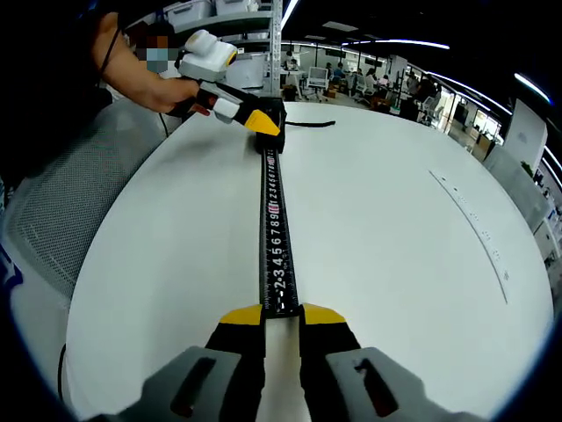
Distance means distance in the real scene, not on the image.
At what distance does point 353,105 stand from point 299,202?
4.48 metres

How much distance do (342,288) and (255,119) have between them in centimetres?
23.2

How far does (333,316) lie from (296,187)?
16.6 cm

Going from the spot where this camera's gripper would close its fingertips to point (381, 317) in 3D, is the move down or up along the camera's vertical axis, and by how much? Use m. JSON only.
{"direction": "down", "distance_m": 0.019}

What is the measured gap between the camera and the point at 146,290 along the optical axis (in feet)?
0.41

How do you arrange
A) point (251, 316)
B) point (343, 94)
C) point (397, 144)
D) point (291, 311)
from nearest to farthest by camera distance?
point (251, 316)
point (291, 311)
point (397, 144)
point (343, 94)

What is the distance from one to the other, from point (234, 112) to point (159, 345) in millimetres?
278

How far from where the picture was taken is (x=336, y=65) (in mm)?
4115

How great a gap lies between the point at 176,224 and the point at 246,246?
86 millimetres

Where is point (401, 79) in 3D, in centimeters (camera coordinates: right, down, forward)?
(304.9, -354.7, 306.6)

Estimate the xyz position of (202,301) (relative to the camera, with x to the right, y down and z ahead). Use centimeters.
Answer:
(-6.4, 6.7, 12.6)

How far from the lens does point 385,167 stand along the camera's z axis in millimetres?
274

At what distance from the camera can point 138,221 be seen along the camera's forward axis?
0.18 m

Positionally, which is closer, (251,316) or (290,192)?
(251,316)

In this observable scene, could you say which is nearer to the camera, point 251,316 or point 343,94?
point 251,316

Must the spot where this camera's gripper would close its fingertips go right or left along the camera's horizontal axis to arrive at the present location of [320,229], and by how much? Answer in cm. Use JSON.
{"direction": "right", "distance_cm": 3.2}

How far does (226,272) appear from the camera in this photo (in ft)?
0.48

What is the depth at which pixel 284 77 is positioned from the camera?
140.23 inches

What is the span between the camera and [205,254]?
0.514 ft

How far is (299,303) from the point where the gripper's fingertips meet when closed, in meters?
0.009

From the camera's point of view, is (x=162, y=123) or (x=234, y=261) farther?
(x=162, y=123)

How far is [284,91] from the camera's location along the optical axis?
3600mm

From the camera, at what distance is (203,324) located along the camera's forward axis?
0.372 feet

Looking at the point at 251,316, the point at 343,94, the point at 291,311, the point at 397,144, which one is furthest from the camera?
the point at 343,94

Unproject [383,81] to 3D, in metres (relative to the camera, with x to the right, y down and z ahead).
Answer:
(2.744, -3.735, 3.553)

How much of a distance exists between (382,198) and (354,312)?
155 millimetres

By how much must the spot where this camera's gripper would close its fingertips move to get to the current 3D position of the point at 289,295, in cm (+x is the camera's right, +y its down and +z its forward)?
(0.0, -0.7, -0.5)
